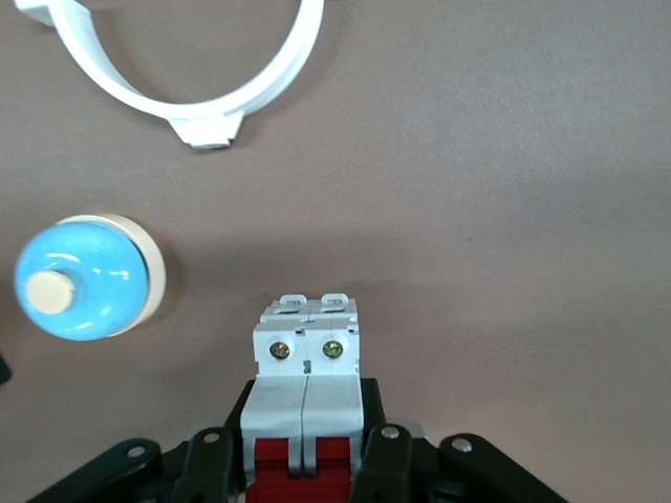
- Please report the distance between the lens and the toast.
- Not in frame
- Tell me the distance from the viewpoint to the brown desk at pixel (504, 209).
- 7.8 inches
